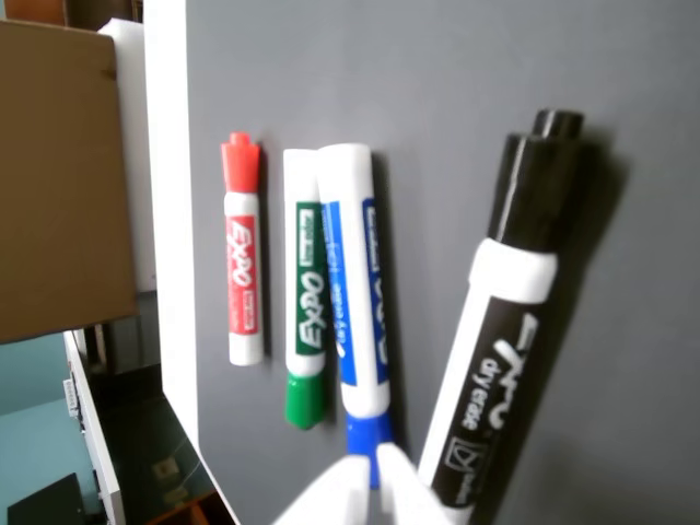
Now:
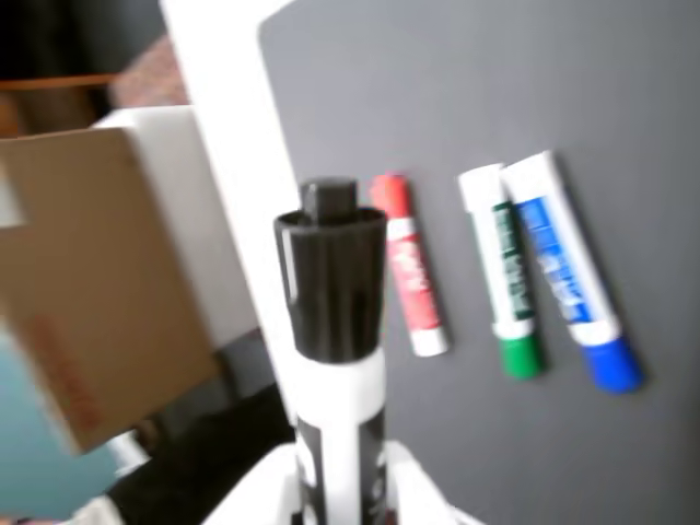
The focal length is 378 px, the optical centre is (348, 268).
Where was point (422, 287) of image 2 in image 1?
[241, 282]
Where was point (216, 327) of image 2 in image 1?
[141, 268]
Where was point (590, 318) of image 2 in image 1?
[352, 381]
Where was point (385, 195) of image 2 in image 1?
[227, 161]
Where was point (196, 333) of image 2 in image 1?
[119, 269]
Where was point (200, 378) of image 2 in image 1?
[109, 317]
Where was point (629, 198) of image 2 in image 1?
[435, 239]
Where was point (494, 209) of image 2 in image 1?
[298, 206]
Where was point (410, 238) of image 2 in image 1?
[240, 220]
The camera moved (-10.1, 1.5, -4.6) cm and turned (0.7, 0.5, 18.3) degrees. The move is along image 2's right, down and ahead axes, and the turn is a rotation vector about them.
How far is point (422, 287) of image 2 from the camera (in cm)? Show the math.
Match in image 1: (241, 282)
Lens distortion: small
Without the rotation = (241, 282) rotated by (-0.7, -0.5, -18.3) degrees = (248, 320)
Disparity in x = 248 - 422 = -174 px
Pixels from centre = 248 - 348 = -100 px
Depth = (focal length · move right - pixels from centre · move ahead) / disparity = (378 · (-10.1) - (-100) · (-4.6)) / (-174) = (-3817.8 - 460) / (-174) = -4277.8 / (-174) = 24.6 cm
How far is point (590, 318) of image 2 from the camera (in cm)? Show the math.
Match in image 1: (352, 381)
Lens distortion: small
Without the rotation = (352, 381) rotated by (-0.7, -0.5, -18.3) degrees = (385, 379)
Disparity in x = 385 - 590 = -205 px
Pixels from centre = 385 - 348 = 37 px
Depth = (focal length · move right - pixels from centre · move ahead) / disparity = (378 · (-10.1) - 37 · (-4.6)) / (-205) = (-3817.8 - (-170.2)) / (-205) = -3647.6 / (-205) = 17.8 cm
